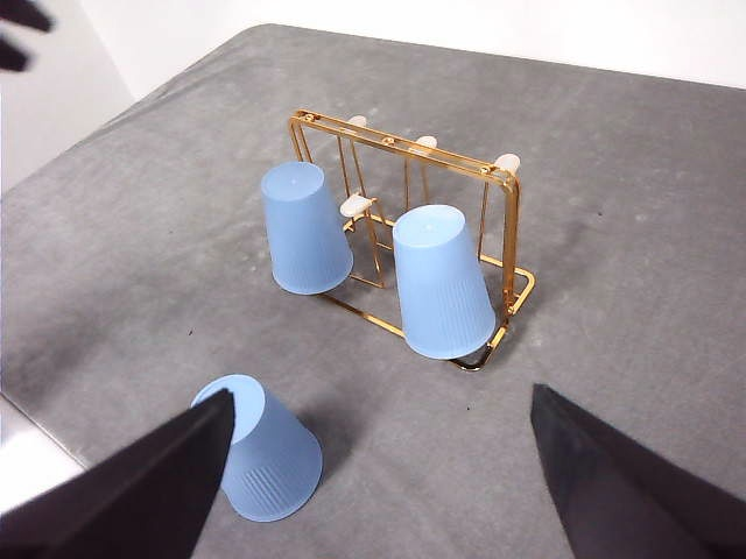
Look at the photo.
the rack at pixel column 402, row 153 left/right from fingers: Right 1.6 cm.
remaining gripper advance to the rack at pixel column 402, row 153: 32.4 cm.
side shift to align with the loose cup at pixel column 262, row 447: Left 8.3 cm.
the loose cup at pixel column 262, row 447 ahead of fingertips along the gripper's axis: 19.4 cm.
